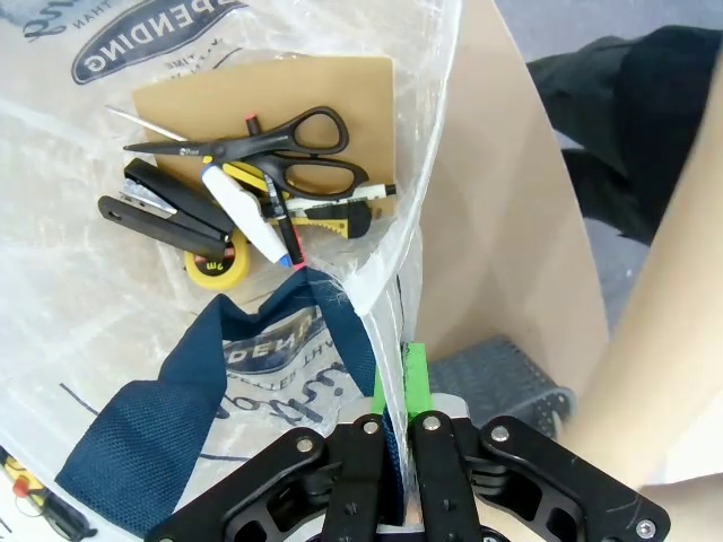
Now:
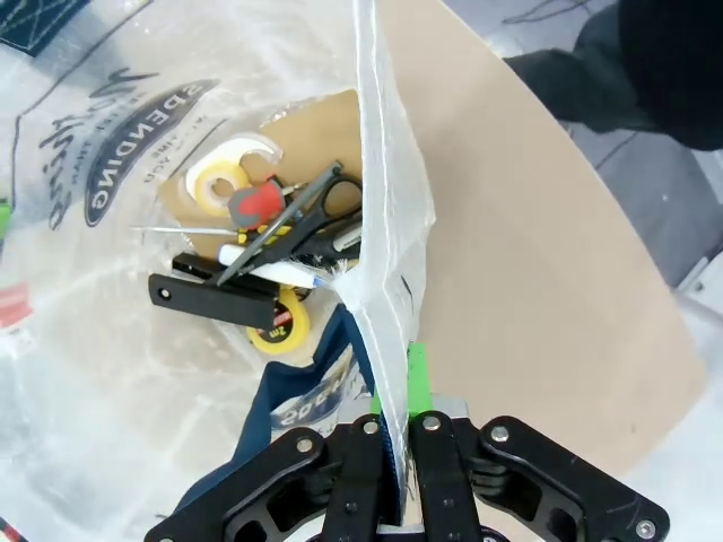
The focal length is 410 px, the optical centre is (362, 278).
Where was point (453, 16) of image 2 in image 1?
[495, 27]
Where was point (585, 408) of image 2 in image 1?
hidden
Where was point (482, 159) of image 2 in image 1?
[475, 171]
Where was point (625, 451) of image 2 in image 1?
hidden
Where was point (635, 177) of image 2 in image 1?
[606, 244]
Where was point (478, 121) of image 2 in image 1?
[483, 134]
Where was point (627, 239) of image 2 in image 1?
[588, 294]
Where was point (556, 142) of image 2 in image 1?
[551, 180]
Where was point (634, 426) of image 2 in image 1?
hidden
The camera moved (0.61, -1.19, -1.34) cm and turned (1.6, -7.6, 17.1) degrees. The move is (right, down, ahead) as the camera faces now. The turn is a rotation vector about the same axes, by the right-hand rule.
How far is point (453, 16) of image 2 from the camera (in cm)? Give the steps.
Same point in image 1: (495, 27)
Lens distortion: too large to triangulate
Depth by eye ≈ 33.8 cm
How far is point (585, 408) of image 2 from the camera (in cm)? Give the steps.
Same point in image 1: hidden, so can't triangulate
Depth by eye ≈ 45.9 cm
